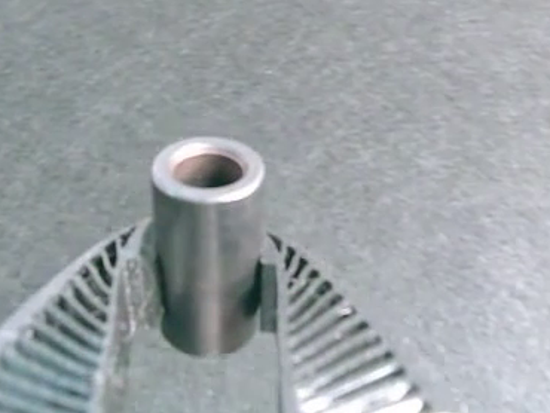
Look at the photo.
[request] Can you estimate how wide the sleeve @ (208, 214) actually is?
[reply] 2.0 cm
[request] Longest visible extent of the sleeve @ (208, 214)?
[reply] 4.2 cm
